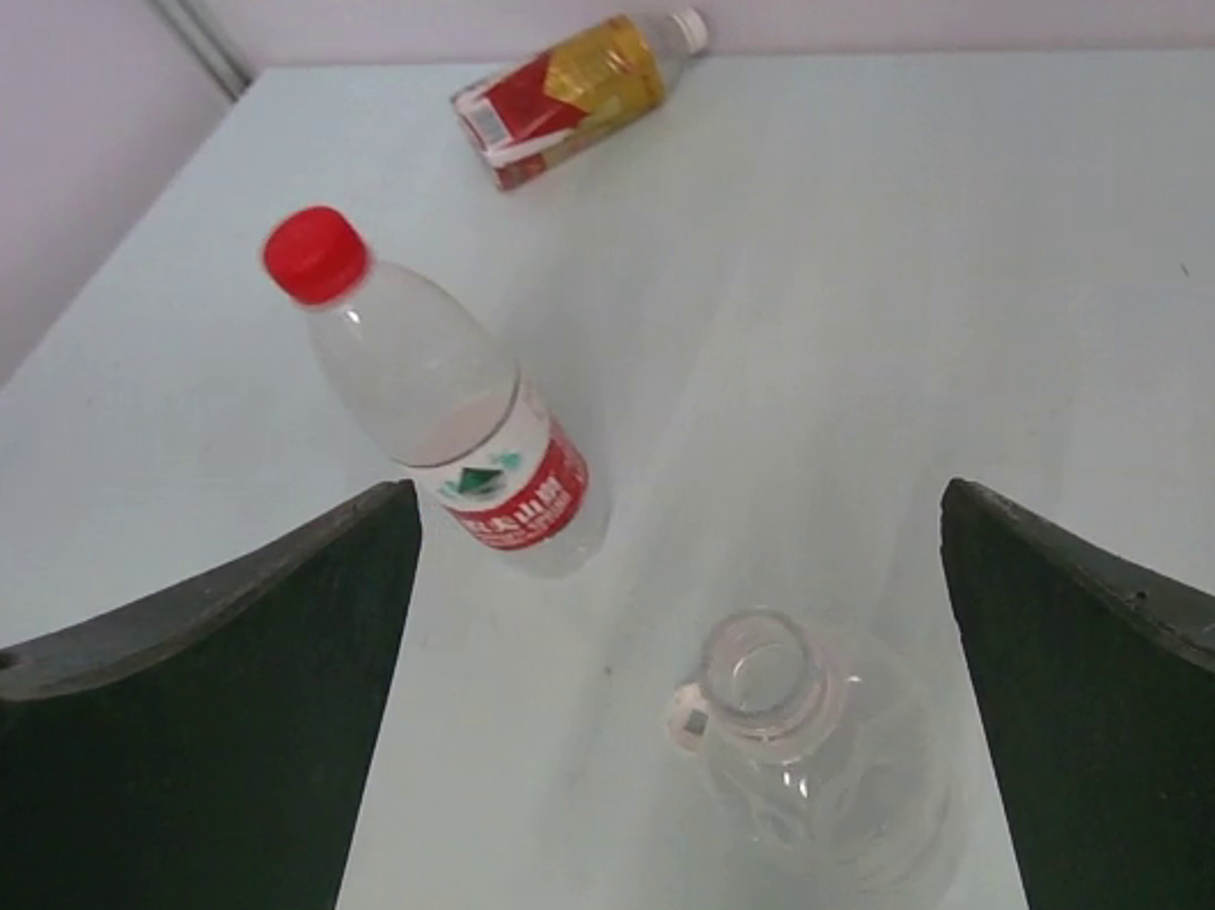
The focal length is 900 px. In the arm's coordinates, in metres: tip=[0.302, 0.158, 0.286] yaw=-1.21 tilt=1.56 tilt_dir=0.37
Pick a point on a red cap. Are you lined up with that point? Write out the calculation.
Red cap: pixel (315, 255)
Going straight down, the gripper lands at: (880, 844)
Gap right in the picture ≈ -0.136 m
Gap up in the picture ≈ 0.139 m
Picture right, in the arm's axes = (cos(yaw), sin(yaw)) = (cos(-1.21), sin(-1.21)) = (0.353, -0.936)
Picture up, in the arm's axes = (-sin(yaw), cos(yaw)) = (0.936, 0.353)
Move = gap right · picture right + gap up · picture up = -0.136 · (0.353, -0.936) + 0.139 · (0.936, 0.353) = (0.082, 0.176) m
Goal = tip + move = (0.302, 0.158) + (0.082, 0.176) = (0.384, 0.334) m
Length of the move = √(0.082² + 0.176²) = 0.194 m
Lined up (within 0.02 m)? 0.194 ≥ 0.02, so no
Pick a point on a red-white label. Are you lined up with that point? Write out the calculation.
Red-white label: pixel (514, 491)
Going straight down, the gripper lands at: (880, 844)
Gap right in the picture ≈ -0.128 m
Gap up in the picture ≈ 0.130 m
Picture right, in the arm's axes = (cos(yaw), sin(yaw)) = (cos(-1.21), sin(-1.21)) = (0.353, -0.936)
Picture up, in the arm's axes = (-sin(yaw), cos(yaw)) = (0.936, 0.353)
Move = gap right · picture right + gap up · picture up = -0.128 · (0.353, -0.936) + 0.130 · (0.936, 0.353) = (0.076, 0.166) m
Goal = tip + move = (0.302, 0.158) + (0.076, 0.166) = (0.378, 0.324) m
Length of the move = √(0.076² + 0.166²) = 0.183 m
Lined up (within 0.02 m)? 0.183 ≥ 0.02, so no
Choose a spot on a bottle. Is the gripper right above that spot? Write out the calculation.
Bottle: pixel (427, 381)
Going straight down, the gripper lands at: (880, 844)
Gap right in the picture ≈ -0.128 m
Gap up in the picture ≈ 0.133 m
Picture right, in the arm's axes = (cos(yaw), sin(yaw)) = (cos(-1.21), sin(-1.21)) = (0.353, -0.936)
Picture up, in the arm's axes = (-sin(yaw), cos(yaw)) = (0.936, 0.353)
Move = gap right · picture right + gap up · picture up = -0.128 · (0.353, -0.936) + 0.133 · (0.936, 0.353) = (0.079, 0.167) m
Goal = tip + move = (0.302, 0.158) + (0.079, 0.167) = (0.381, 0.325) m
Length of the move = √(0.079² + 0.167²) = 0.185 m
Lined up (within 0.02 m)? 0.185 ≥ 0.02, so no
